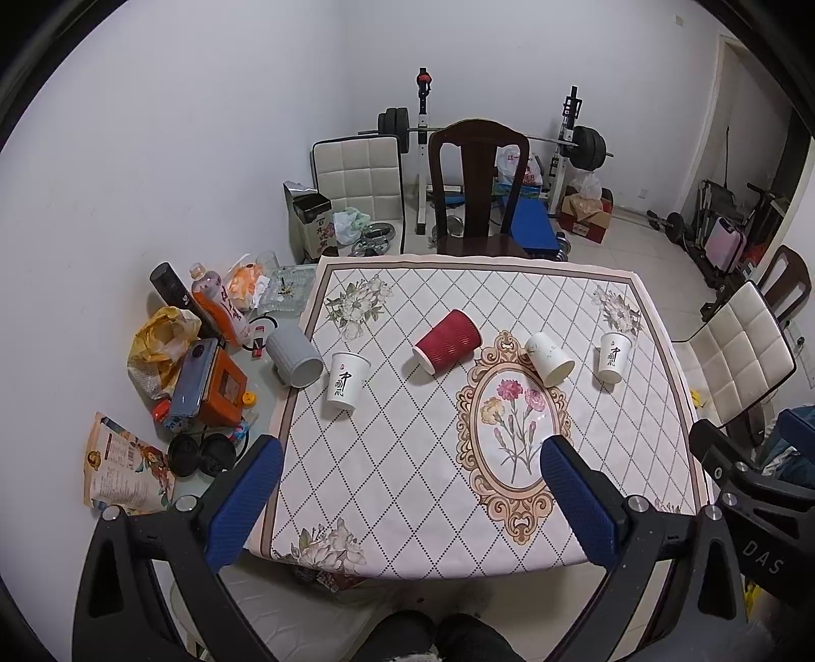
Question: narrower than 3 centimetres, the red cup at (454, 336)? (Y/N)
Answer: N

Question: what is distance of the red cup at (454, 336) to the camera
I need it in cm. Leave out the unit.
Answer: 55.0

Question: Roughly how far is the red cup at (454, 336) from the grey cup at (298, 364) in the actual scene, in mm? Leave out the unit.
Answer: 279

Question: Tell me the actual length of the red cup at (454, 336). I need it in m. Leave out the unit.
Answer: 0.119

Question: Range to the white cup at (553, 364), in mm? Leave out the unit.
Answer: 515

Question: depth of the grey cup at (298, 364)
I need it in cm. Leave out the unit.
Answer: 52.6

